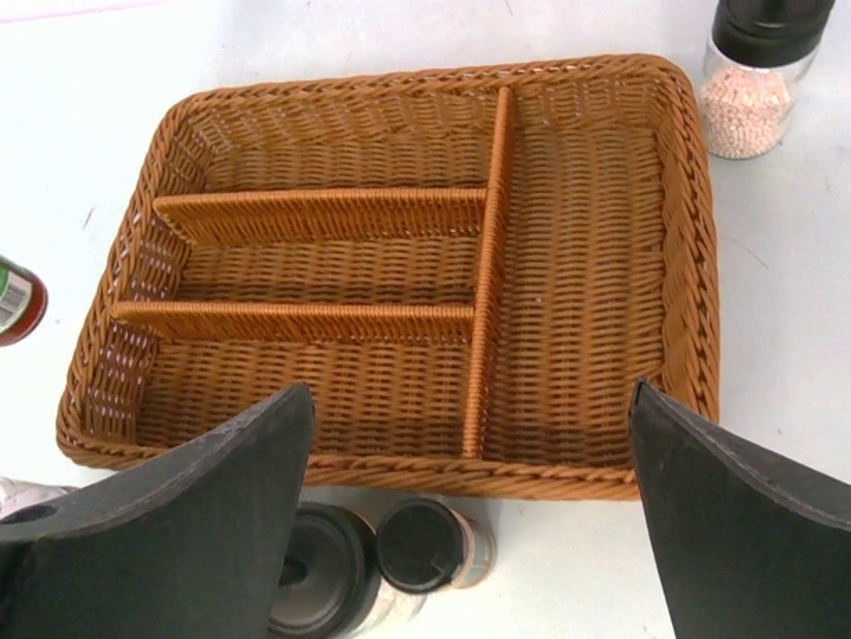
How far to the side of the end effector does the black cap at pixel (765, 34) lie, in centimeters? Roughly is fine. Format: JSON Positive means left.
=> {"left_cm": -17}
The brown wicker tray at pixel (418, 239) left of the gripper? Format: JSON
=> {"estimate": true}
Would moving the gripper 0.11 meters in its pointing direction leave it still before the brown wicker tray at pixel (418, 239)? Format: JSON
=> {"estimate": true}
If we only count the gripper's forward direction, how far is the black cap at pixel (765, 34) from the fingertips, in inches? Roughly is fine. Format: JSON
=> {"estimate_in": 10}
